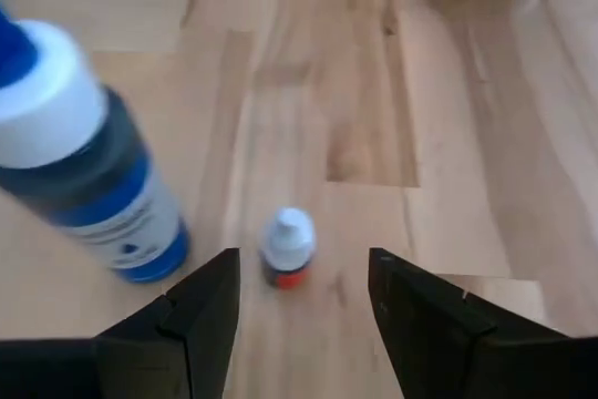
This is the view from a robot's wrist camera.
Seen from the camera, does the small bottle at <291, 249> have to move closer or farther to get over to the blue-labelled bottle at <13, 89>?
closer

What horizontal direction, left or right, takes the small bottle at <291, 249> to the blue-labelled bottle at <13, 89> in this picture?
left

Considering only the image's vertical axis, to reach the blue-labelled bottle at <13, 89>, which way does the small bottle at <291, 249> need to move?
up

